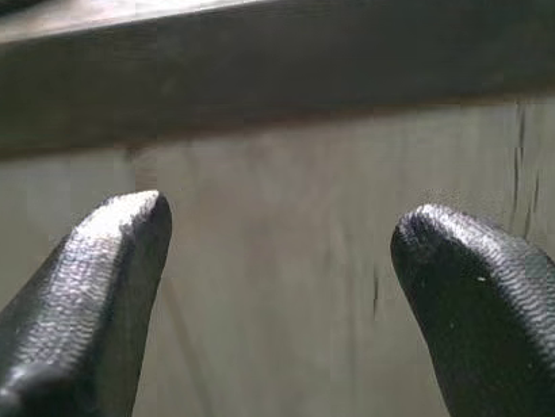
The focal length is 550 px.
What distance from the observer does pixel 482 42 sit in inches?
13.56

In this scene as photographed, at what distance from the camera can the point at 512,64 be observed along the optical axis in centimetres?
35.2

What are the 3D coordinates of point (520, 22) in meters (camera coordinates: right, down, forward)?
(0.148, -0.113, 0.336)

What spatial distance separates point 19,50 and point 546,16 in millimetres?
334

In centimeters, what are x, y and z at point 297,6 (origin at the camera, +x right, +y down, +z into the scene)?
(1.2, -12.4, 33.4)

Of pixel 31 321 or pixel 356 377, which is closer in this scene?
pixel 31 321

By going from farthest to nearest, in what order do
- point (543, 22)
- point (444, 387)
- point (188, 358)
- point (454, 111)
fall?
1. point (188, 358)
2. point (454, 111)
3. point (543, 22)
4. point (444, 387)

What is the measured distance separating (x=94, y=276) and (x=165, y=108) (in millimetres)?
323

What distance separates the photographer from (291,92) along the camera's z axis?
0.370 metres

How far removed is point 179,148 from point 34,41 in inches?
4.83

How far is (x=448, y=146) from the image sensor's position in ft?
1.308

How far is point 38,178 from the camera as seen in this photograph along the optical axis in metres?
0.424

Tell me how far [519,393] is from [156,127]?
1.141ft

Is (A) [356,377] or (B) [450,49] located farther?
(A) [356,377]

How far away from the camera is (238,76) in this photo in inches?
14.27

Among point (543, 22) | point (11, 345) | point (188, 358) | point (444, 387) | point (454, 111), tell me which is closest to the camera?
point (11, 345)

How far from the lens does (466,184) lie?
0.418 metres

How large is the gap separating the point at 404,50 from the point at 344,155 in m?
0.089

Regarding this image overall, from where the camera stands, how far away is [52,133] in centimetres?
39.0

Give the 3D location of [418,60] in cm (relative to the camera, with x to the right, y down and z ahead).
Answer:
(9.0, -9.4, 35.2)

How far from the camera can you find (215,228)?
1.471 ft

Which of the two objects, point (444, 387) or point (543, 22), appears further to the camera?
point (543, 22)

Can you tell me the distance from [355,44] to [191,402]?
1.334ft
